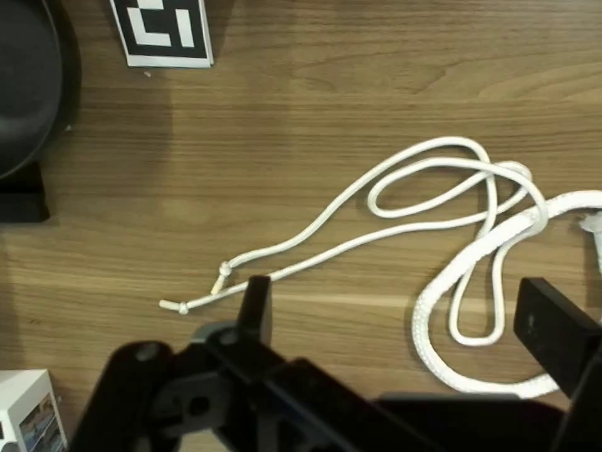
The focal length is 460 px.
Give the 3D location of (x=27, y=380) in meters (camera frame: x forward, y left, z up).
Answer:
(0.441, 0.259, -0.147)

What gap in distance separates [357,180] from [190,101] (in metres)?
0.145

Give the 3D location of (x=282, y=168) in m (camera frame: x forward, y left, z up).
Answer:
(0.373, 0.015, 0.047)

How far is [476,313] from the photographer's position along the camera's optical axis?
15.70 inches

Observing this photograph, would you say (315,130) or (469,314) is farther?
(469,314)

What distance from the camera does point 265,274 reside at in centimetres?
40.4

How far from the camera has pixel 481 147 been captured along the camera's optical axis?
34.6 centimetres

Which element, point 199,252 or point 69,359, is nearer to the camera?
point 199,252

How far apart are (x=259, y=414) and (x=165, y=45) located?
0.314 meters

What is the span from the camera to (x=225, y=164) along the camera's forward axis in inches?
14.81

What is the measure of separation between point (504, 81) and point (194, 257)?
0.935 ft

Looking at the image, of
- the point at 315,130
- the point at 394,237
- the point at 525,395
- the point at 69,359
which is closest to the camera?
the point at 315,130

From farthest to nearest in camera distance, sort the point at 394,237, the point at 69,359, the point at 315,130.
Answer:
the point at 69,359, the point at 394,237, the point at 315,130

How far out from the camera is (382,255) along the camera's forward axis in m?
0.391

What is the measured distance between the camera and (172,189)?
1.268 feet

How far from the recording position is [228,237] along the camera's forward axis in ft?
1.299

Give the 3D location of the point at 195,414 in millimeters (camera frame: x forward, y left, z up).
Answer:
(113, 26, -46)

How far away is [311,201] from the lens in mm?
380

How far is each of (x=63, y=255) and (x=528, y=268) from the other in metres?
0.403

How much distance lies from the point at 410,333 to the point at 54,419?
0.362 m

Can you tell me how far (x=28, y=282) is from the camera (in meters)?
0.424

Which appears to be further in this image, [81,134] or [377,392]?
[377,392]

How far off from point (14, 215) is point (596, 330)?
0.418m
